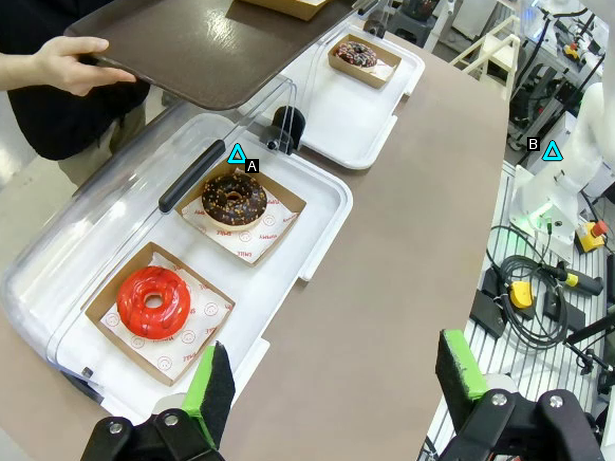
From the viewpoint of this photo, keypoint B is 167 centimeters away.
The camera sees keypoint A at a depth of 60 centimeters.
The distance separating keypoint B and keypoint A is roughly 176 centimeters.
